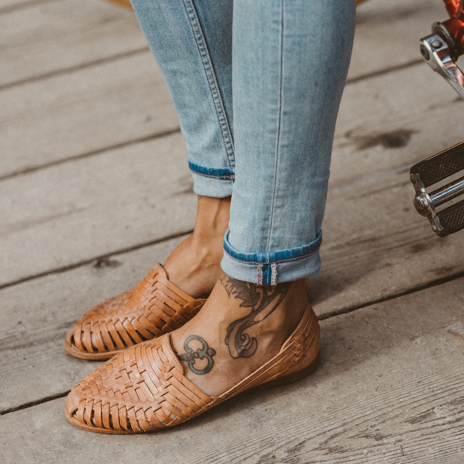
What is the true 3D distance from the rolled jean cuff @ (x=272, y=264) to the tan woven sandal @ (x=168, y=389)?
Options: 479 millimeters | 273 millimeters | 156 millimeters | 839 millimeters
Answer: 156 millimeters
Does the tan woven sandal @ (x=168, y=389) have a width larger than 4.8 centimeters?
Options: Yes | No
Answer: Yes
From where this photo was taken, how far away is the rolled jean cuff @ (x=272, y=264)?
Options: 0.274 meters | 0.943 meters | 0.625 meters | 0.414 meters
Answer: 0.943 meters
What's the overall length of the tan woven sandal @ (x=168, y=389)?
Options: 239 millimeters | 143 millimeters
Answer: 239 millimeters
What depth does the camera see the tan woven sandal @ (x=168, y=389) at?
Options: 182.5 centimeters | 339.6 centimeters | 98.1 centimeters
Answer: 98.1 centimeters
